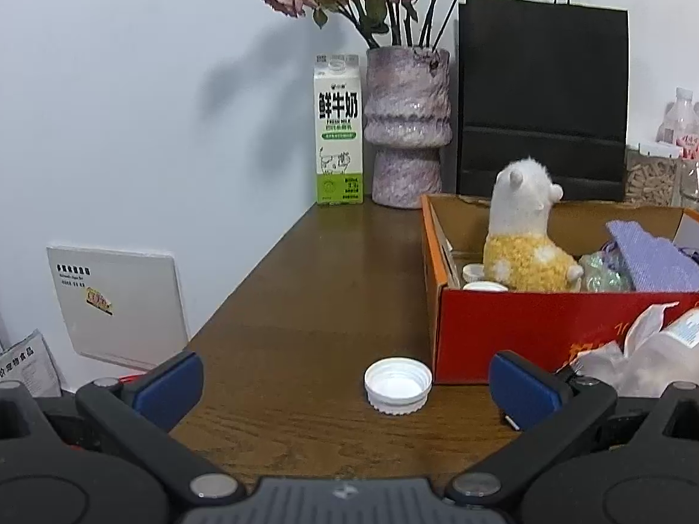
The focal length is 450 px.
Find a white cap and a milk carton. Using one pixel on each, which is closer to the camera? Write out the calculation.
White cap: at (395, 382), depth ≈ 26.3 cm
Milk carton: at (338, 143), depth ≈ 68.0 cm
Depths: 26.3 < 68.0
Closer to the camera: white cap
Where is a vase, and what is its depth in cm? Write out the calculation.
Location: (409, 105)
Edge pixels: (365, 127), (450, 127)
Apparent span = 450 − 365 = 85 px
True span ≈ 12.5 cm
Distance from the camera = focal length × true span / apparent span = 450 × 12.5 / 85 = 66.2 cm
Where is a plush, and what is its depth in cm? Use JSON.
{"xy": [522, 257], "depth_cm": 35.8}
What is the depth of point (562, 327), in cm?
25.2
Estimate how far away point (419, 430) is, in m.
0.243
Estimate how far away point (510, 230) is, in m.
0.372
